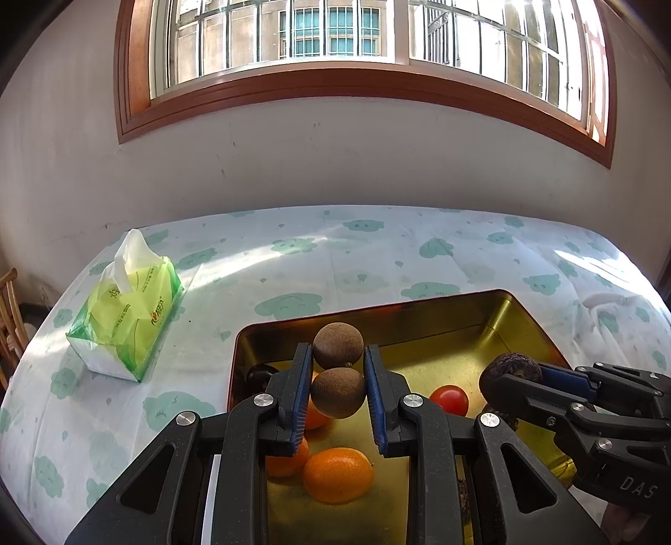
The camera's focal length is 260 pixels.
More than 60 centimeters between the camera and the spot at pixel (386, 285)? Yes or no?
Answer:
No
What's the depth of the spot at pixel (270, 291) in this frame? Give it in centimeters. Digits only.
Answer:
28.1
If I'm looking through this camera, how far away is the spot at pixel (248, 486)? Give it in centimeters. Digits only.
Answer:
4.5
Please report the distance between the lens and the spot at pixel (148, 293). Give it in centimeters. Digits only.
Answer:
20.9
